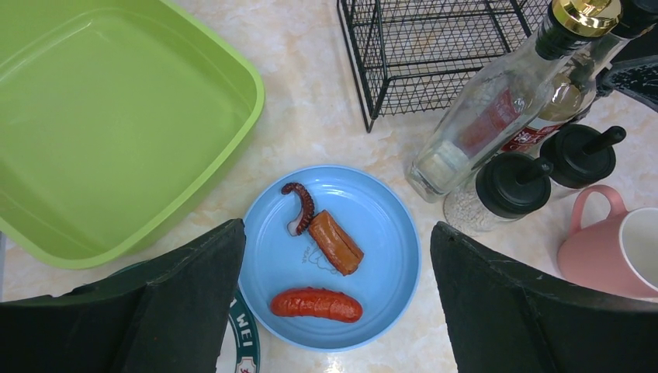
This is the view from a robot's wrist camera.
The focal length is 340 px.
Q1. Suppose I mirror this picture across its horizontal axis. Would the black-lidded jar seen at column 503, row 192 then appear on the right or left?
A1. right

Q2. Would pushing the pink mug toward the gripper mean moving it leftward in the camera's view?
A2. yes

Q3. A box must be placed so both the pink mug and the black-lidded jar are to its right in the image. Which one should it sit just beside, the pink mug or the black-lidded jar?
A3. the black-lidded jar

Q4. To drag a selection box from the center of the pink mug to the center of the black-lidded jar in top-origin pixel coordinates, would the y displacement be positive or negative?
A4. negative

